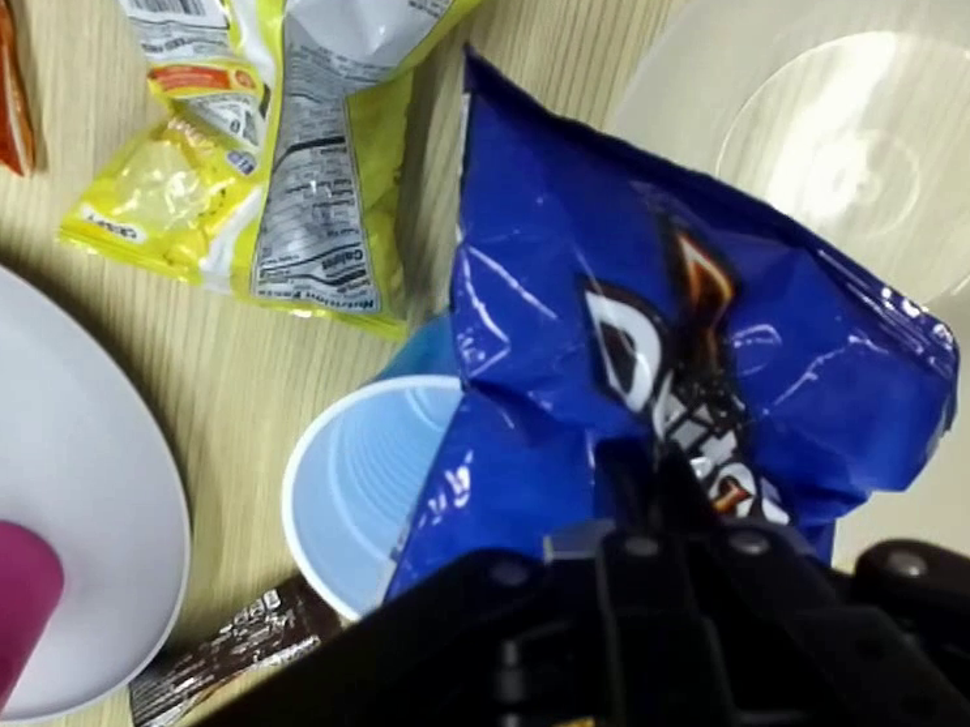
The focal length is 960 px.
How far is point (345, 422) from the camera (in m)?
0.306
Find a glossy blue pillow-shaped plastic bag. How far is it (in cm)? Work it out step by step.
Pixel: (671, 321)
Edge pixels: (451, 329), (955, 403)
Apparent span = sqrt((955 - 451)**2 + (403 - 329)**2) = 509 px
Actual span ~ 8.4 cm
Depth = focal length * actual span / apparent span = 960 * 8.4 / 509 = 15.8 cm
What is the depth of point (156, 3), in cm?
29.1
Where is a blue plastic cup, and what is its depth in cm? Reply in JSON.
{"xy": [363, 454], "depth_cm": 32.8}
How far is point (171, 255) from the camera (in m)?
0.336
